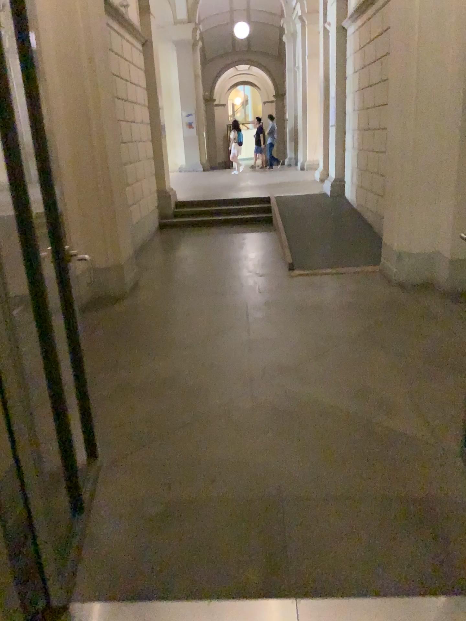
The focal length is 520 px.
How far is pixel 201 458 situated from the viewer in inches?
97.3

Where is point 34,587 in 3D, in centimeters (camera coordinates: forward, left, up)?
(171, 66, -94)

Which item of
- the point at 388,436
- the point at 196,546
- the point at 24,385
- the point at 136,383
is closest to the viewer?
the point at 24,385

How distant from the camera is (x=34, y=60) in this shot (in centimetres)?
192

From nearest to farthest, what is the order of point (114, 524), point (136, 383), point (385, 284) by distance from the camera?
point (114, 524) → point (136, 383) → point (385, 284)

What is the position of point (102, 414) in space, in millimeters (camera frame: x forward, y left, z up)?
(2922, 736, -629)

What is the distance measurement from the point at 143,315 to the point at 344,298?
1.80 meters

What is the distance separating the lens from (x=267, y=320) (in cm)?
427

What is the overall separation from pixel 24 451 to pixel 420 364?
2530 mm

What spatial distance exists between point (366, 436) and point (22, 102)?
6.84 feet

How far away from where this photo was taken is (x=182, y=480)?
91.0 inches

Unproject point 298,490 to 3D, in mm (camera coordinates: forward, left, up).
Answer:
(2209, -285, -798)

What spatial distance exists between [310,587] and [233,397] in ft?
4.64

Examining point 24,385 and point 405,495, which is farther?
point 405,495

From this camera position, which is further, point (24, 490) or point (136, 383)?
point (136, 383)

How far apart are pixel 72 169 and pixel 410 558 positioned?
4164mm

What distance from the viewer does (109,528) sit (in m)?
2.06

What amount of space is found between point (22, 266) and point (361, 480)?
5.38 feet

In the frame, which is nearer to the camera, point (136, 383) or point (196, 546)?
point (196, 546)

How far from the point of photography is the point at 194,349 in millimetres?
3797

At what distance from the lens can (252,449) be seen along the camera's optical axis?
253 cm

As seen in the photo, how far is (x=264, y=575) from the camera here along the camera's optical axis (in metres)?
1.79

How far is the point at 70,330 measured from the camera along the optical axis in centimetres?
209
